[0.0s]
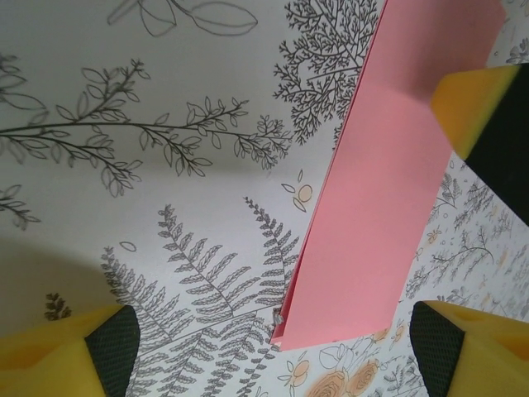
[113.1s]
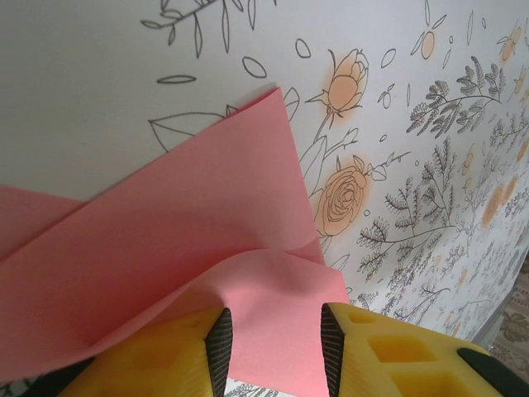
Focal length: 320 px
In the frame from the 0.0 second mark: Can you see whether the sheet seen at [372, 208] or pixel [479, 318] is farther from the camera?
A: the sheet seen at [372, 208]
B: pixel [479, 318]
A: the sheet seen at [372, 208]
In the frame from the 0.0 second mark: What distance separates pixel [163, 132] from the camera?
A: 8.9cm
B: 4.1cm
A: 8.9cm
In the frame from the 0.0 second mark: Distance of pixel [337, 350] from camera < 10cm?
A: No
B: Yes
A: No
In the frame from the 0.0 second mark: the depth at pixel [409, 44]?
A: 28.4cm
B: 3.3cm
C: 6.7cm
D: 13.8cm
D: 13.8cm
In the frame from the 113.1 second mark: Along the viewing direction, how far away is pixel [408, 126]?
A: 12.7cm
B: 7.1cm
A: 12.7cm
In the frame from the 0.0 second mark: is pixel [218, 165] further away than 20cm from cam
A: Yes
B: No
B: No
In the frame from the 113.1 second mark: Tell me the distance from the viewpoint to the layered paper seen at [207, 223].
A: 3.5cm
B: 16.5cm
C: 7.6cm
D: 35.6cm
C: 7.6cm
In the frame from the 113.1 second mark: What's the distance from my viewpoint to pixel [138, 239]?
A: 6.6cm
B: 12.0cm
A: 6.6cm
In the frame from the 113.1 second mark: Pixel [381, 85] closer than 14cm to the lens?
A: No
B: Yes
B: Yes
